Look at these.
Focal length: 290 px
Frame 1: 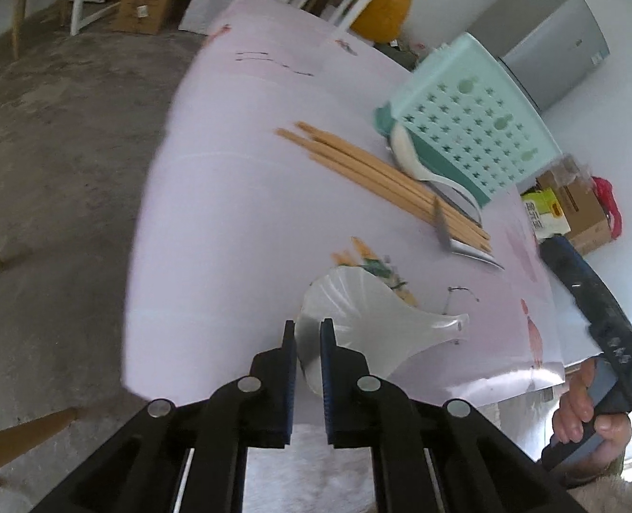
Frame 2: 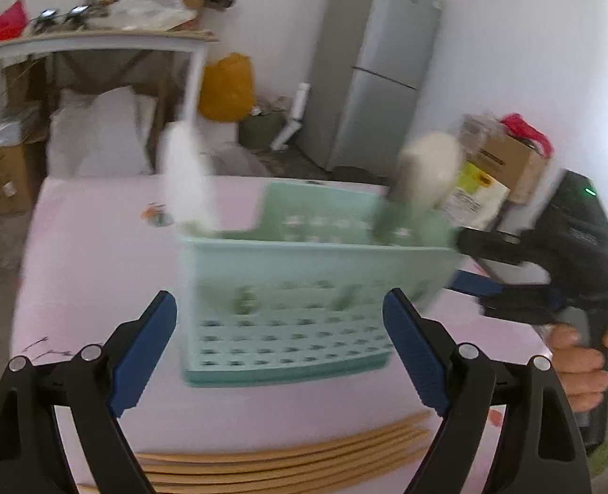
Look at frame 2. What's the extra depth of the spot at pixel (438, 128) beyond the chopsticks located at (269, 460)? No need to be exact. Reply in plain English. About 157 cm further away.
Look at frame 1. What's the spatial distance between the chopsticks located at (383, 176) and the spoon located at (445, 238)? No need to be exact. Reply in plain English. Close to 8 cm.
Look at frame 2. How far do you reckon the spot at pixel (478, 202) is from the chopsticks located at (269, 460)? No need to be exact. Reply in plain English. Roughly 132 cm in a straight line.
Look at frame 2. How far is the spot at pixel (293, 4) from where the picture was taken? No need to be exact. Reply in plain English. Its depth is about 152 cm.
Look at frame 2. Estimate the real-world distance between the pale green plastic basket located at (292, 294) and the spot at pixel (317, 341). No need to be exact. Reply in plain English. 6 cm
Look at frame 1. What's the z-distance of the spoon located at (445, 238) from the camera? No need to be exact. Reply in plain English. Looks like 25 cm.
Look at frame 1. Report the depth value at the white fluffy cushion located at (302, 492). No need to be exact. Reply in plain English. It's roughly 12 cm from the lens.
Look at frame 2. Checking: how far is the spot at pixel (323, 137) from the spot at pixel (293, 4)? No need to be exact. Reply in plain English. It comes to 104 cm.
